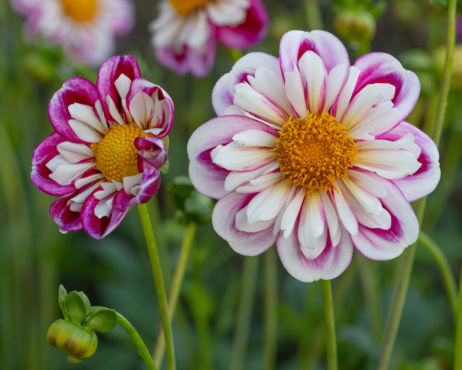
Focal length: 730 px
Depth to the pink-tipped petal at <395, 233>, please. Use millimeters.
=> ~283 mm
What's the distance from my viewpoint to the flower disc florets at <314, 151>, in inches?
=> ~11.5 in
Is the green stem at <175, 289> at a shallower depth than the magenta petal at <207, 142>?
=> no
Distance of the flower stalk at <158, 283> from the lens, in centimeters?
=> ~27.4 cm
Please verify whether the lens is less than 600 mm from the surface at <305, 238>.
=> yes
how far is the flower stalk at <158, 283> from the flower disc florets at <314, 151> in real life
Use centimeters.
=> ~8.1 cm
